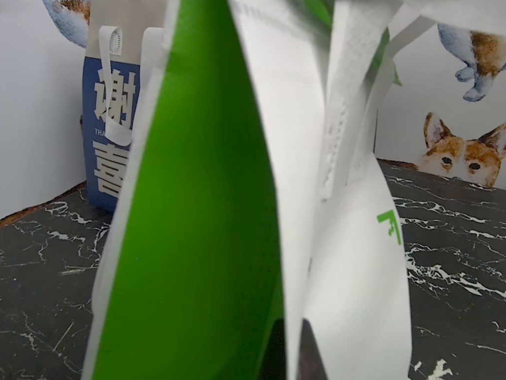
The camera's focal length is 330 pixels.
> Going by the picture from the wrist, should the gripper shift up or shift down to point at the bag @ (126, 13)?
Up
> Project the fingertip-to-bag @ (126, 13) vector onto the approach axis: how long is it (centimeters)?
Approximately 33.4 centimeters
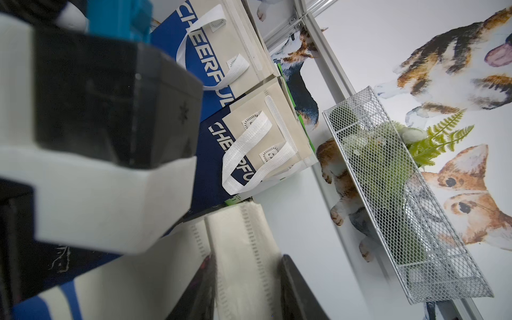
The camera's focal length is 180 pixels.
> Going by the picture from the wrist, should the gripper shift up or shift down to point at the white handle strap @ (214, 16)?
Up
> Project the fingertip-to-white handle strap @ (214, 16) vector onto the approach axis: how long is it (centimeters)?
Approximately 31.7 centimeters
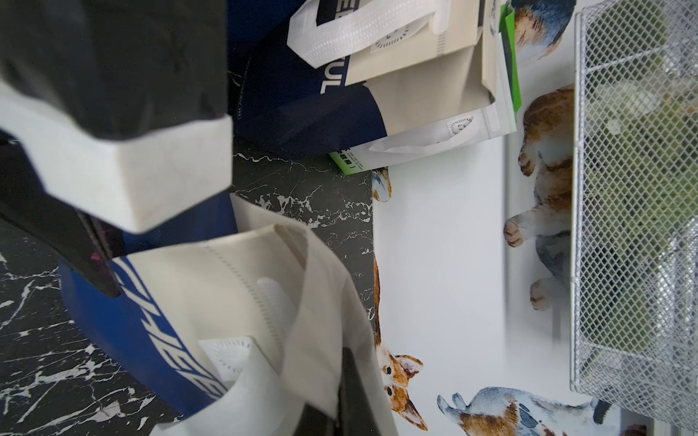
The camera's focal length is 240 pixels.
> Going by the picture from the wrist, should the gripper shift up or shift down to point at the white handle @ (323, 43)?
Up
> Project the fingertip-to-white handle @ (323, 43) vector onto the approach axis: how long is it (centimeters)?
Approximately 14.6 centimeters
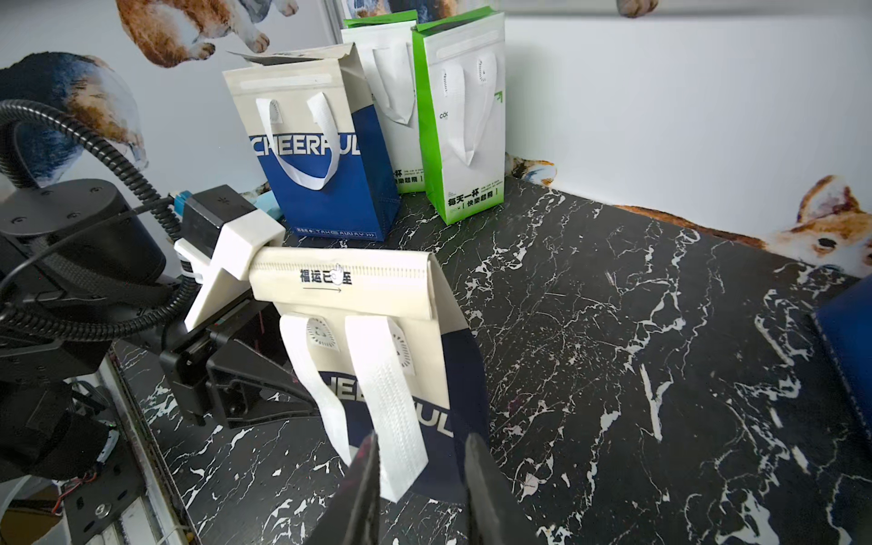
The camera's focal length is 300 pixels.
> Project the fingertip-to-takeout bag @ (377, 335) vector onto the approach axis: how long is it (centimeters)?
Approximately 5.9 centimeters
